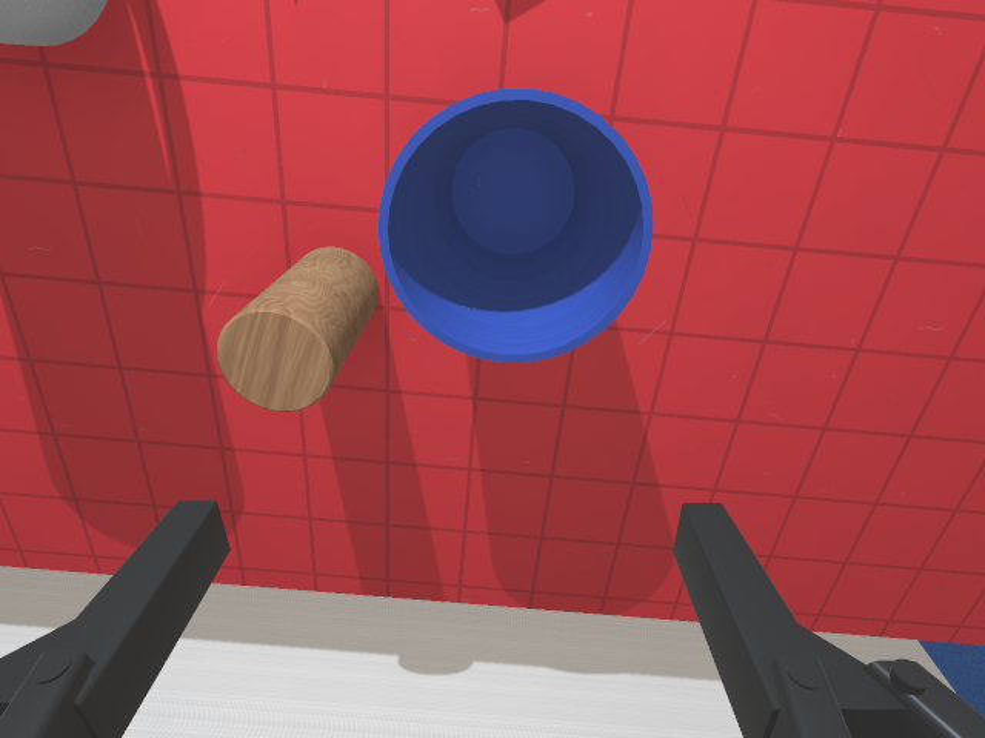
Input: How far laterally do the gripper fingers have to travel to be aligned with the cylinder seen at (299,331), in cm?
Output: 5.8 to the left
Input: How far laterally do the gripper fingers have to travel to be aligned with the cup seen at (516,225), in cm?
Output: 1.8 to the right
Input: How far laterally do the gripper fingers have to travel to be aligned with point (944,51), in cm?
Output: 18.5 to the right
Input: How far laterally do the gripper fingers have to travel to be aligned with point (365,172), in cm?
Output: 4.8 to the left
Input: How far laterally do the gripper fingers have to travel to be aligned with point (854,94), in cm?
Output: 15.5 to the right
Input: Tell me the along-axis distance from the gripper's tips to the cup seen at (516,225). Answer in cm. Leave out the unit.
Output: 16.2
